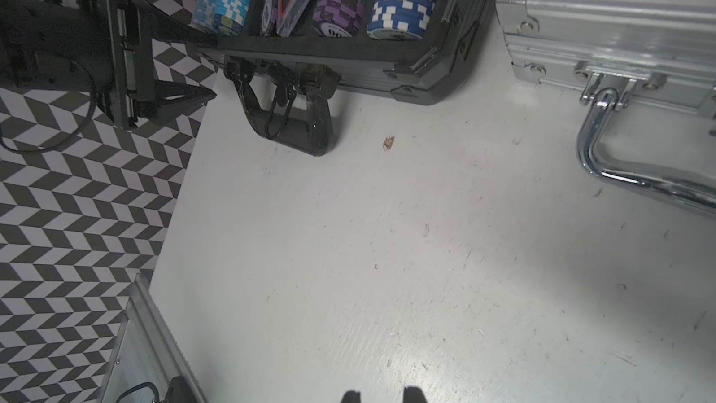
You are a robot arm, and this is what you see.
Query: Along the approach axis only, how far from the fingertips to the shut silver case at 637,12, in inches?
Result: 3 in
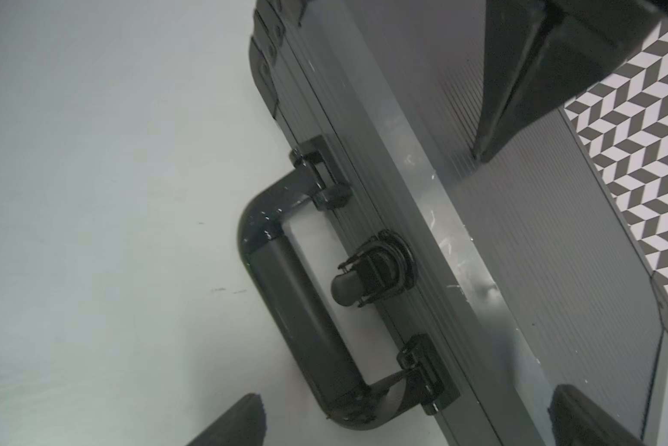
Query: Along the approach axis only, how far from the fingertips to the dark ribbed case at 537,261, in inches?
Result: 3 in
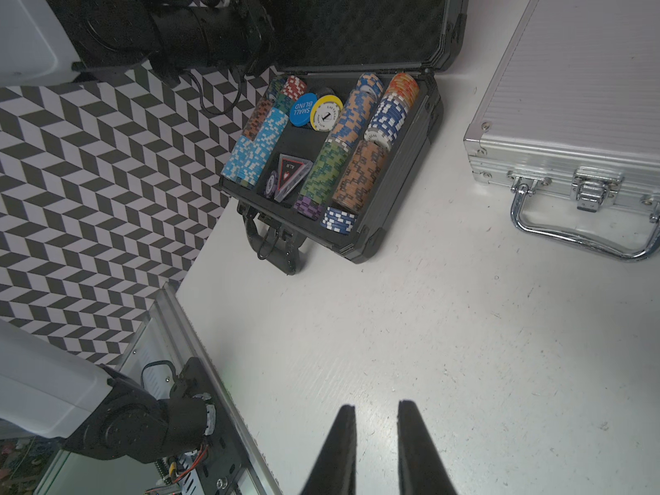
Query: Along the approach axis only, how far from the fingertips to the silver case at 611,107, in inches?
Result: 6 in
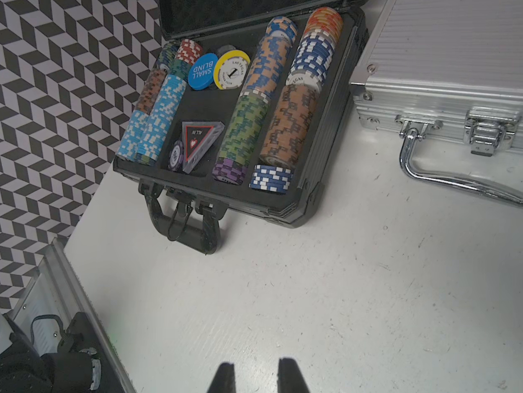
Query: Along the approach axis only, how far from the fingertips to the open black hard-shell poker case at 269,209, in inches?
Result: 6 in
